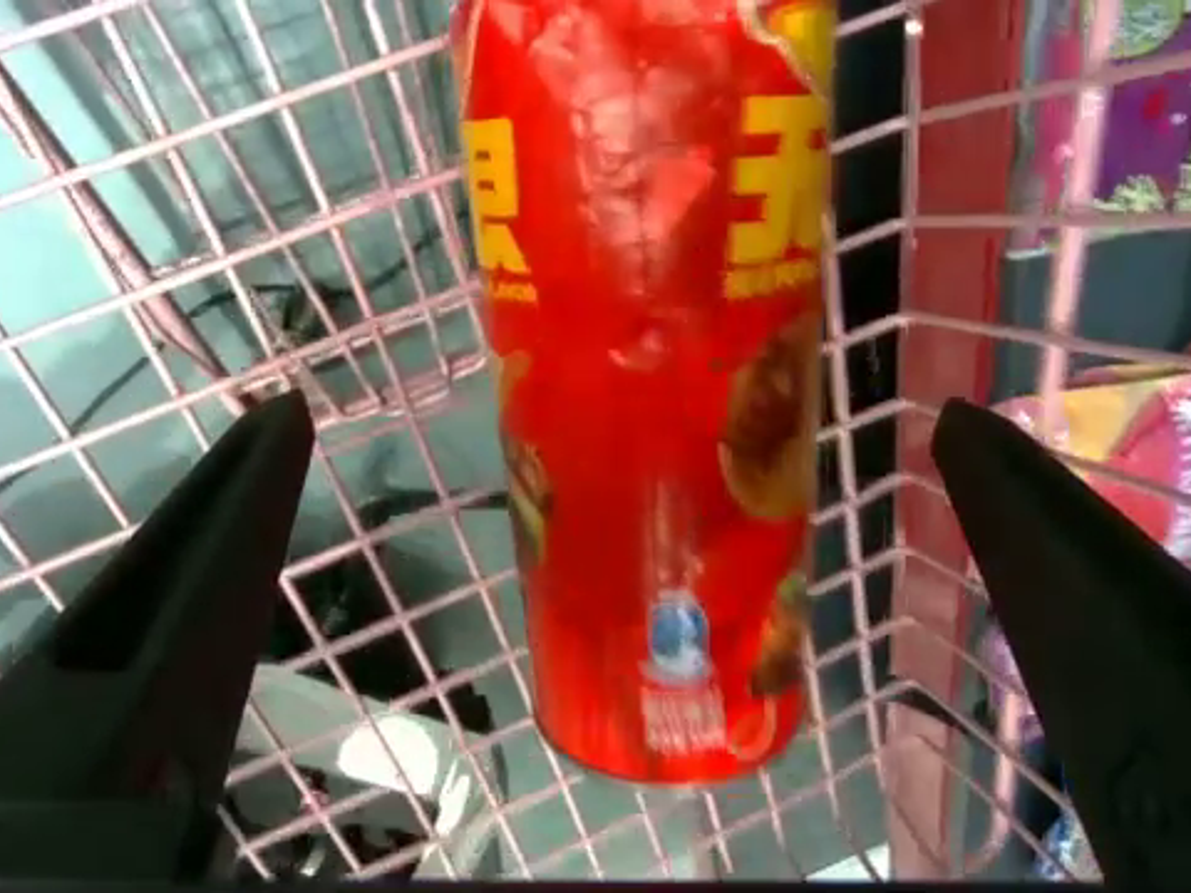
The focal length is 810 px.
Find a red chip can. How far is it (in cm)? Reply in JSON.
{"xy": [643, 370], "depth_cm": 13.1}
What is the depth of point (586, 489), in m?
0.14
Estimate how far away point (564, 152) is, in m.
0.12
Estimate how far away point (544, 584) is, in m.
0.16
